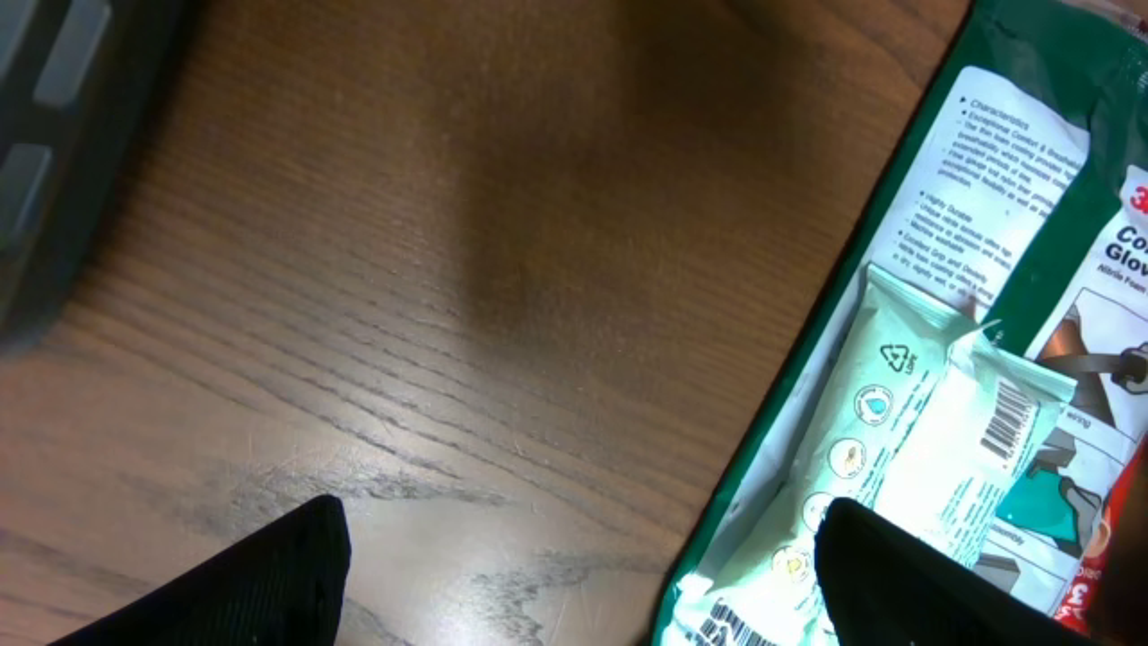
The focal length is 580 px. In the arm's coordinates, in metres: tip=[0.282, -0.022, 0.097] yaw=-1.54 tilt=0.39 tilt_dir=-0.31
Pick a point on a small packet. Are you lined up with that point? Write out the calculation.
Small packet: at (939, 410)
Where the gripper would land: (534, 390)
Gap right in the picture ≈ 0.128 m
Gap up in the picture ≈ -0.003 m
Picture right, in the arm's axes = (cos(yaw), sin(yaw)) = (cos(-1.54), sin(-1.54)) = (0.031, -1.000)
Picture up, in the arm's axes = (-sin(yaw), cos(yaw)) = (1.000, 0.031)
Move = gap right × picture right + gap up × picture up = 0.128 × (0.031, -1.000) + (-0.003) × (1.000, 0.031) = (0.001, -0.128) m
Target = tip + move = (0.282, -0.022) + (0.001, -0.128) = (0.283, -0.150) m
Length of the move = √(0.001² + (-0.128)²) = 0.128 m
Lined up (within 0.02 m)? 0.128 ≥ 0.02, so no
